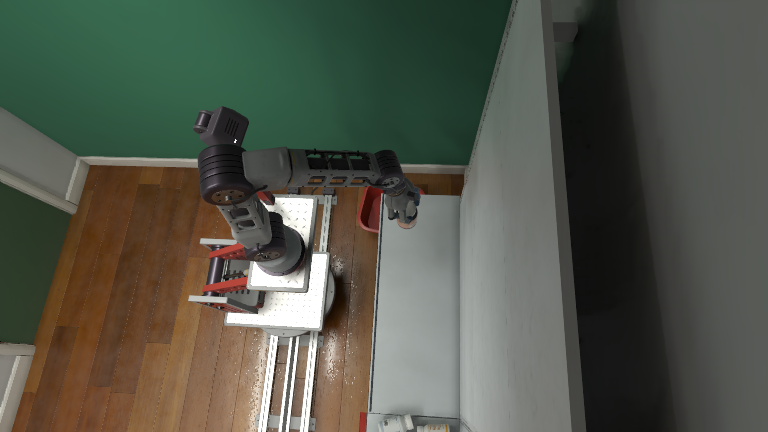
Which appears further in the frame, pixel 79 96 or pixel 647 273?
pixel 79 96

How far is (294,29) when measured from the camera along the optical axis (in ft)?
5.382

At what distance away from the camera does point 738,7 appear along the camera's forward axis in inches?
15.94

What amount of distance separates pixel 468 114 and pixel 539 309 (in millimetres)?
1673

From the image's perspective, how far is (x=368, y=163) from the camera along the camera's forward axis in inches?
41.81

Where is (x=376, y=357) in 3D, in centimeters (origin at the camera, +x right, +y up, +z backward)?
(-2.5, -47.3, -149.3)

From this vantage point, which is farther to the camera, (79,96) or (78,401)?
(78,401)

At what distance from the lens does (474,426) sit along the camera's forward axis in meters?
1.110

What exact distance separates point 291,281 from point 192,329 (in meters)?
1.327

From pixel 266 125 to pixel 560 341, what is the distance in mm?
2095

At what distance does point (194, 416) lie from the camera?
7.748 feet

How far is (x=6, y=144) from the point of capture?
2327 mm

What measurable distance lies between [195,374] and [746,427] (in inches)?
100.08

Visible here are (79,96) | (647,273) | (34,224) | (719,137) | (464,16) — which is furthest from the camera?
(34,224)

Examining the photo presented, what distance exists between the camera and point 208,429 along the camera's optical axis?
7.664ft

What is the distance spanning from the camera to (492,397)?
874 millimetres

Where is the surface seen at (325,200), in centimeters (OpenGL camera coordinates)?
(-35.1, 9.3, -267.5)

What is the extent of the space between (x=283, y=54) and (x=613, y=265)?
1.525 m

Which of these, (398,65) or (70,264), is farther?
(70,264)

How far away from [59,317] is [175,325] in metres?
0.701

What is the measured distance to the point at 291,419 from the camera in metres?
2.316

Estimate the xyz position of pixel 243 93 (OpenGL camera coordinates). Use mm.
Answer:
(-646, 563, -2052)

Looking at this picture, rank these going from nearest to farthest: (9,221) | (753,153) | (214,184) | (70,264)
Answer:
(753,153) → (214,184) → (9,221) → (70,264)
